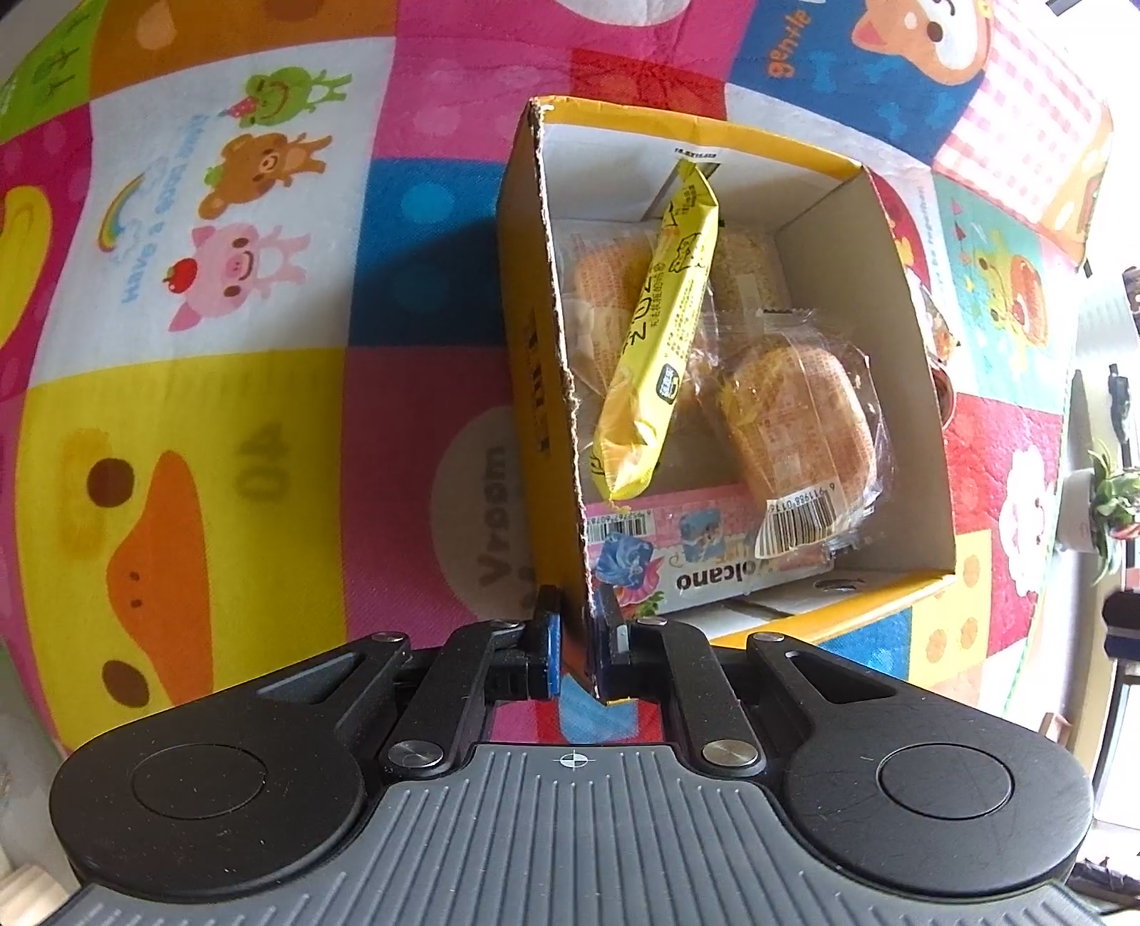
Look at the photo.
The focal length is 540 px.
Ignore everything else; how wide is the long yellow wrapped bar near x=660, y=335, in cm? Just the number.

2.1

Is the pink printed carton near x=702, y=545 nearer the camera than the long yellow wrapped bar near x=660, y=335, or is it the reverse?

long yellow wrapped bar

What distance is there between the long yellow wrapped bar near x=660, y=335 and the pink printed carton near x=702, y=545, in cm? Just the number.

8.3

